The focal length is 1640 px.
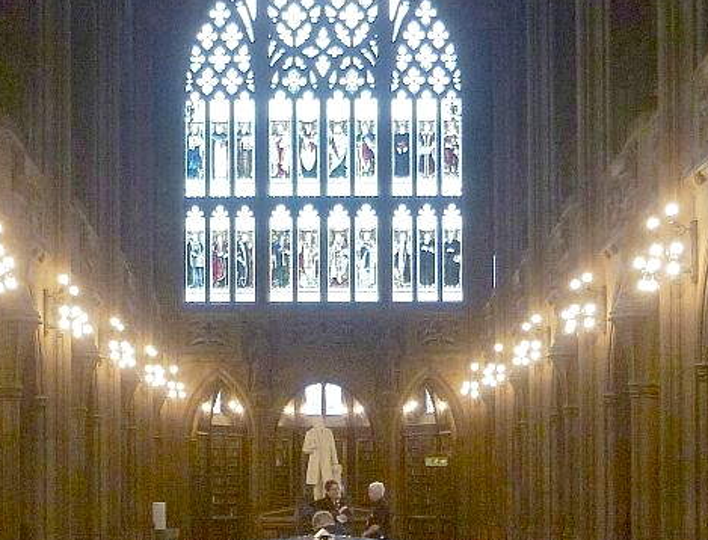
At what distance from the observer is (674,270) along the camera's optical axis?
18.8 m

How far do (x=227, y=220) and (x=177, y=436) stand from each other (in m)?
5.84

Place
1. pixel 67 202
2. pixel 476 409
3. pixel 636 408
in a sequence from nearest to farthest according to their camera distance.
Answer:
pixel 636 408 → pixel 67 202 → pixel 476 409

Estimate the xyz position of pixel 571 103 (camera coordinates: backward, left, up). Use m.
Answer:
(-28.80, -3.80, 2.92)

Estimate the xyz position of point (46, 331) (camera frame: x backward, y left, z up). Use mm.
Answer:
(-23984, 4536, -900)

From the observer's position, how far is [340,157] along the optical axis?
43.4 meters

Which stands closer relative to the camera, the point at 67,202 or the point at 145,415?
the point at 67,202

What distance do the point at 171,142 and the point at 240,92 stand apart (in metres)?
2.44

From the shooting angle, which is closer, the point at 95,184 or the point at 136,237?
the point at 95,184

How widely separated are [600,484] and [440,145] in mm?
20369

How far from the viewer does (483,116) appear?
42.4 m

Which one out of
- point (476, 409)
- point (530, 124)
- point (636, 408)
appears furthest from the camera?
point (476, 409)

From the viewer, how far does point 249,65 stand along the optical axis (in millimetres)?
43617

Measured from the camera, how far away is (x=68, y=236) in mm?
26208

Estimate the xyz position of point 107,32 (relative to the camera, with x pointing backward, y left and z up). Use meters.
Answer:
(-32.20, 4.85, 4.69)

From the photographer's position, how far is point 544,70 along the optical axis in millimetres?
30334

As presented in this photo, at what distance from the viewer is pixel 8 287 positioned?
2028 cm

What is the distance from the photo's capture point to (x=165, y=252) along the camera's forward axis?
41.9 m

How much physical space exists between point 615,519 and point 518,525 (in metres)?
9.56

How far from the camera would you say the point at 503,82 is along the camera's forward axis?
37641 millimetres

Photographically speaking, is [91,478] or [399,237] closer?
[91,478]

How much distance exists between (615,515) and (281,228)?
20680 mm

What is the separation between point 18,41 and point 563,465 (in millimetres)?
11620
